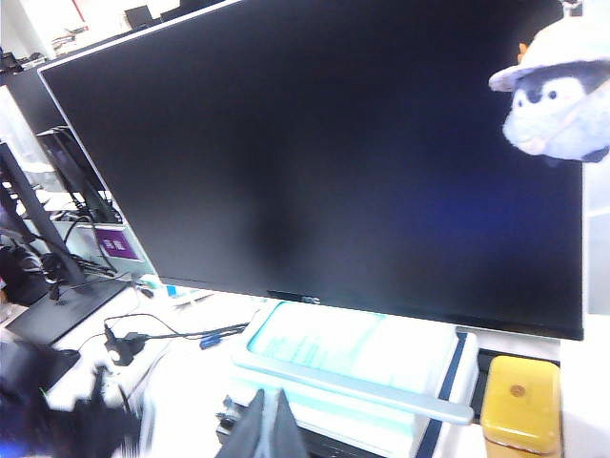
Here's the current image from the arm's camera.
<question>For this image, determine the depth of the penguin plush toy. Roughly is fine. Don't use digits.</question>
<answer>two hundred fourteen millimetres</answer>
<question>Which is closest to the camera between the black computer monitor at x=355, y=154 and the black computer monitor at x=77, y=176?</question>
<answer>the black computer monitor at x=355, y=154</answer>
